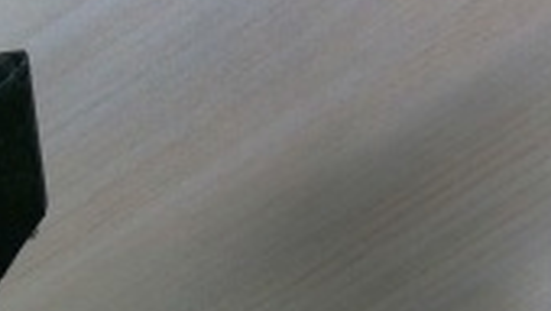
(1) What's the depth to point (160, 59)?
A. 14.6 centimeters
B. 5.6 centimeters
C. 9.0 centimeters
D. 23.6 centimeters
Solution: A
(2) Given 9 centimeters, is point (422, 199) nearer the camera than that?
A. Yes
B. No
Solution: B
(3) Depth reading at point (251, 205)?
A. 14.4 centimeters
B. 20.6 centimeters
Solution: A
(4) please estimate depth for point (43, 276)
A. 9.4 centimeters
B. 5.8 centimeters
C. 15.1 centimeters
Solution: C
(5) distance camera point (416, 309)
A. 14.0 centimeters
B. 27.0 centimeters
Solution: A
